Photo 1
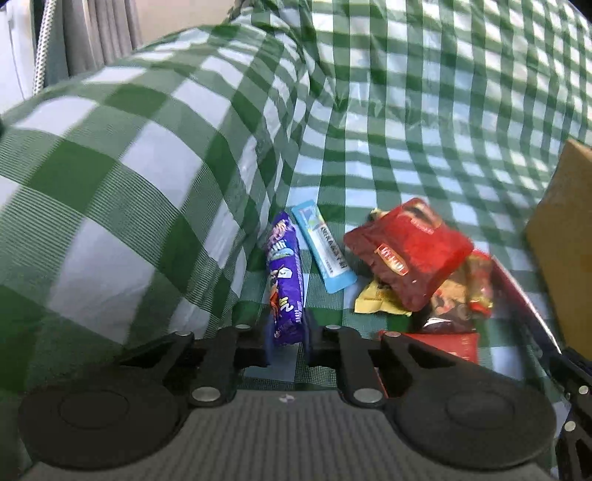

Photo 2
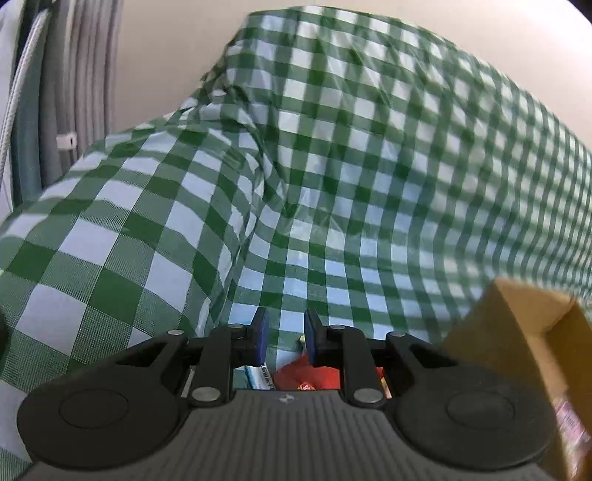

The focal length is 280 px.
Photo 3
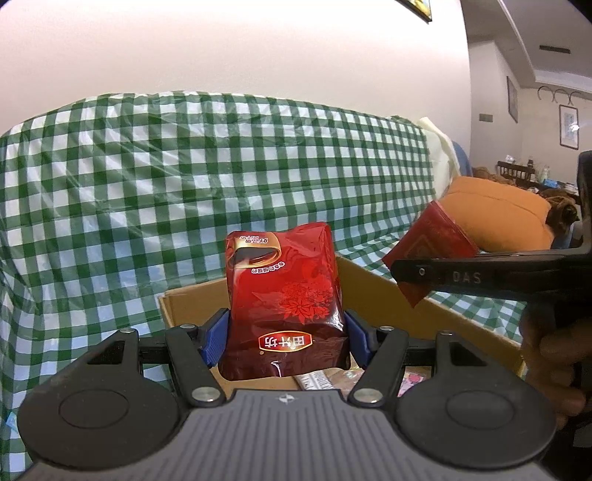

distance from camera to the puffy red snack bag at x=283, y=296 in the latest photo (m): 0.138
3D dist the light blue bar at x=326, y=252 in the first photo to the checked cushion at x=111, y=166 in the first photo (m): 0.173
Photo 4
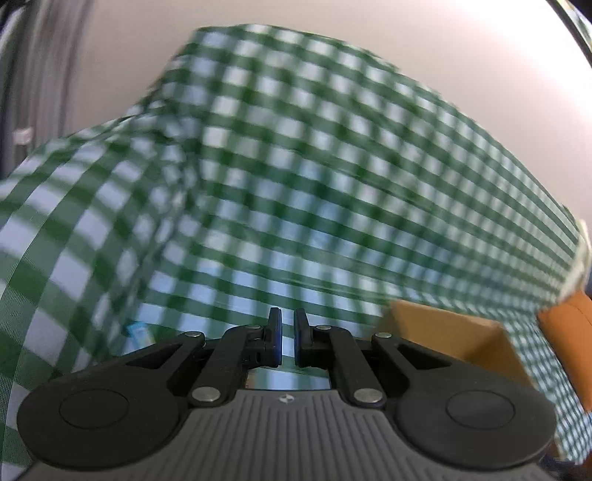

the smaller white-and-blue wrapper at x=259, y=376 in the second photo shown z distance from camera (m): 0.253
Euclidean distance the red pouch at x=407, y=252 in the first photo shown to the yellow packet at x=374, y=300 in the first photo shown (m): 0.043
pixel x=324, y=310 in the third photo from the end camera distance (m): 0.346
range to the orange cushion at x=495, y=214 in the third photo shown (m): 0.800
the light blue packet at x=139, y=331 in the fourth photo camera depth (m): 0.289
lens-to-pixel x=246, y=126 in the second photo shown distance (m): 0.377
